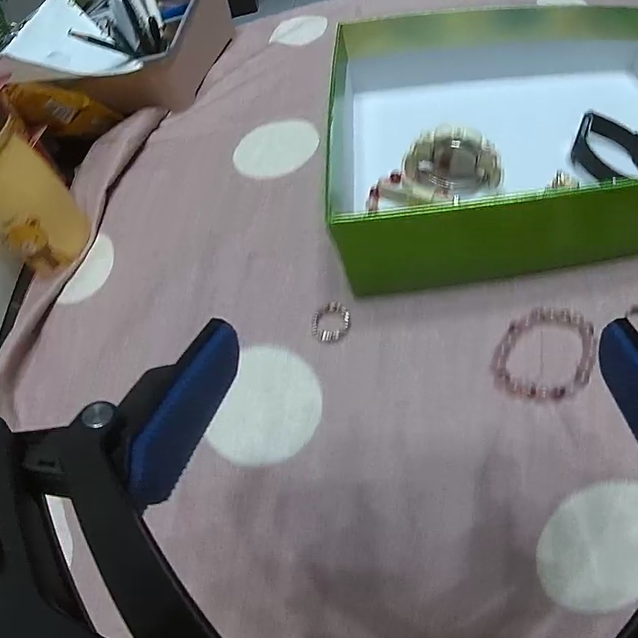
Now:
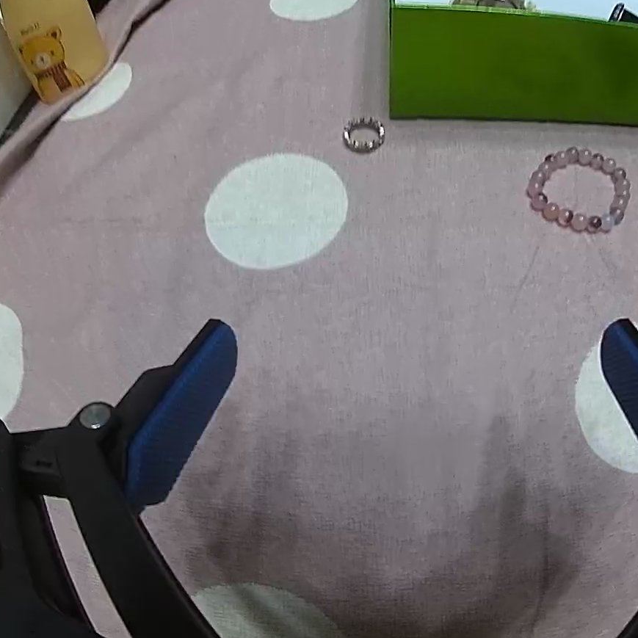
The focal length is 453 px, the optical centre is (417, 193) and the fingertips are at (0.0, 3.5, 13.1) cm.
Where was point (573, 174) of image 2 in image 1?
[539, 338]
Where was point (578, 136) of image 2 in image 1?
[546, 290]
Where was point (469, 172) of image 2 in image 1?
[434, 352]
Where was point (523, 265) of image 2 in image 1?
[487, 445]
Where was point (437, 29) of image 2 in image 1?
[385, 231]
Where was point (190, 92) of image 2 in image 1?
[168, 276]
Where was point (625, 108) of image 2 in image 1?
[597, 247]
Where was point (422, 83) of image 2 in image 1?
[380, 267]
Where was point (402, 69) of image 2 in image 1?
[355, 265]
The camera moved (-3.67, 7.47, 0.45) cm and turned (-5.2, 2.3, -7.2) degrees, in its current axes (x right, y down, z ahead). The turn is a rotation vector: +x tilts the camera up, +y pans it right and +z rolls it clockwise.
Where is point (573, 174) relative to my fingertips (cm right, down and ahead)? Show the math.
Match in image 1: (539, 338)
Lens distortion: too large to triangulate
Estimated depth ≈ 23.6 cm
Right of the camera ≈ 8.5 cm
Down from the camera ≈ -1.0 cm
From the fingertips = (right, down, depth) - fingertips = (8.5, -1.0, 23.6) - (0.0, 3.5, 13.1) = (8.5, -4.5, 10.5) cm
Is that point where the fingertips would close? no
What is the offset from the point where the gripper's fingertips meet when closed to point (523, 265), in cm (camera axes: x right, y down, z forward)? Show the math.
Match in image 1: (487, 445)
Lens distortion: too large to triangulate
Estimated depth ≈ 20.0 cm
Right of the camera ≈ 4.8 cm
Down from the camera ≈ 3.3 cm
From the fingertips = (right, down, depth) - fingertips = (4.8, 3.3, 20.0) - (0.0, 3.5, 13.1) = (4.8, -0.2, 6.9) cm
Is that point where the fingertips would close? no
